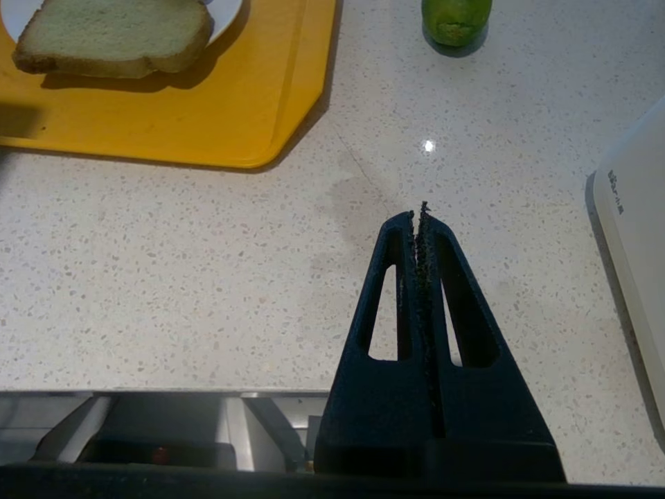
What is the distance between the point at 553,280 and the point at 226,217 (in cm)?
25.0

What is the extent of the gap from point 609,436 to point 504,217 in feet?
0.559

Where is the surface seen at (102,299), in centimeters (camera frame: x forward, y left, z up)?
(31.9, 15.6, -3.4)

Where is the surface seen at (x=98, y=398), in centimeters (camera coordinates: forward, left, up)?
(29.7, 14.9, -9.5)

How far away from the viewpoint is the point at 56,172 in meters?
0.360

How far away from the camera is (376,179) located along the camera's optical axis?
1.164ft

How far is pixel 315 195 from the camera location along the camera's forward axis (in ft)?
1.148

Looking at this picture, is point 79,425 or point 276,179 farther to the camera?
point 276,179

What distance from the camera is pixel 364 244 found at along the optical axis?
333 mm

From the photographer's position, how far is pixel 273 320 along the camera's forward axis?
31.2 centimetres

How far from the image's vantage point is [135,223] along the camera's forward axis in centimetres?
34.2

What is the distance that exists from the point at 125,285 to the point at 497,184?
291mm

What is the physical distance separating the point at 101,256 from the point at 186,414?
0.128 m

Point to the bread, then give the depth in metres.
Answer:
(113, 34), 0.370 metres

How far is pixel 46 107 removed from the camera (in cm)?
38.3

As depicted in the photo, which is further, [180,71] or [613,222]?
[180,71]

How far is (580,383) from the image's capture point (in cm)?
29.2
